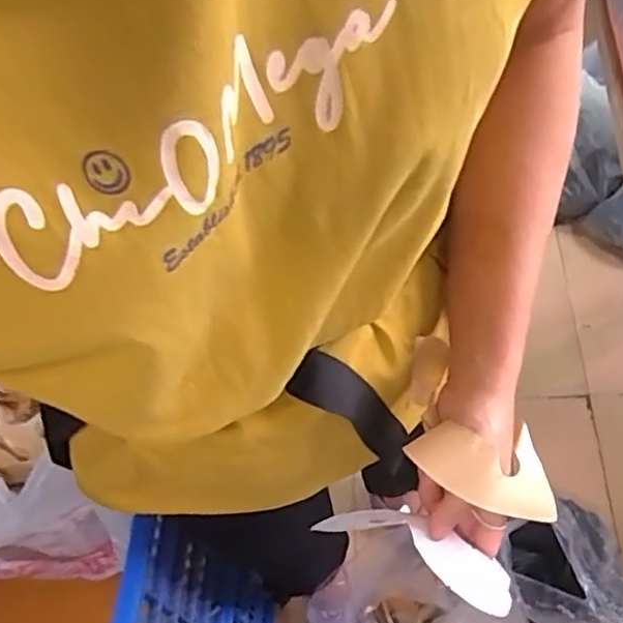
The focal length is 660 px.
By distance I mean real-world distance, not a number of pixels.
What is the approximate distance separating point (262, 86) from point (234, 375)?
0.131m

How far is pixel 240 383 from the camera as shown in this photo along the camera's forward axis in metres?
0.324

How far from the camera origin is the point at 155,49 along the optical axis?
201mm

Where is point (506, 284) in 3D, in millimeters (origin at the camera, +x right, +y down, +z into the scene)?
(119, -14, 396)

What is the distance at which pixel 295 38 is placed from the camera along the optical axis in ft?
0.743

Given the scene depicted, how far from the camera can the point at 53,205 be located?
8.72 inches

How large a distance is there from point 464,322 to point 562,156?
110 millimetres

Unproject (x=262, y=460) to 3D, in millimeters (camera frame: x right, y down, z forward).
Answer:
(-29, 98, 429)

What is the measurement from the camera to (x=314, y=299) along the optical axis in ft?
0.967

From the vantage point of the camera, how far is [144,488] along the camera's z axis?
45.6cm

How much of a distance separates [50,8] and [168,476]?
30.1 centimetres

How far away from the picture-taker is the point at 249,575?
96.3 centimetres

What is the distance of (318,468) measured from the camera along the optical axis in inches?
17.69

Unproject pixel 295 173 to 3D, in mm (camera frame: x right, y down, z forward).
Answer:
(-1, -43, 256)

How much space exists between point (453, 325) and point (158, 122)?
0.831 feet

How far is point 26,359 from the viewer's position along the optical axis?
0.262 meters
